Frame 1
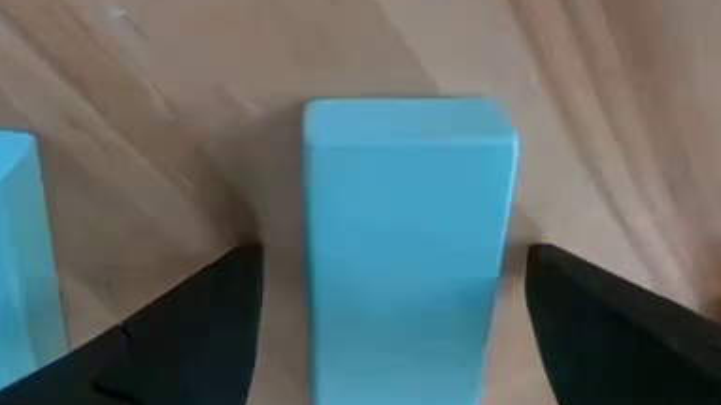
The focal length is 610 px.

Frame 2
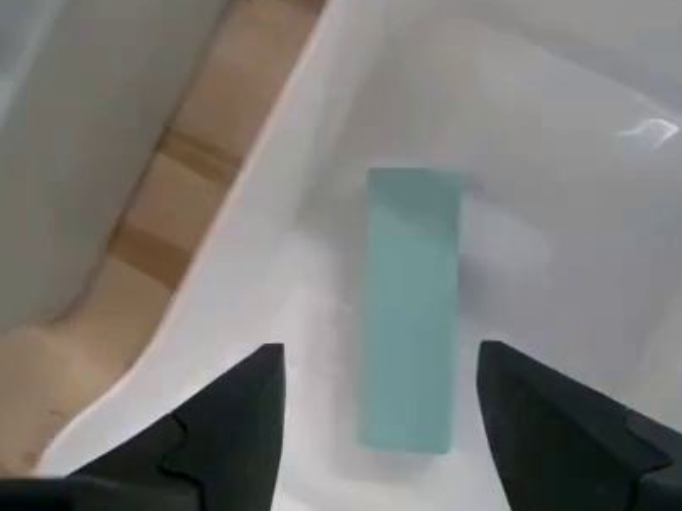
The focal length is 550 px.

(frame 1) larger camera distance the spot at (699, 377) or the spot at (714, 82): the spot at (714, 82)
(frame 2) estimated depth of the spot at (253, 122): 20.9 centimetres
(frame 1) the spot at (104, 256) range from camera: 11.0 centimetres
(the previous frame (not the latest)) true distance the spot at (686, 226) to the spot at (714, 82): 2.9 centimetres
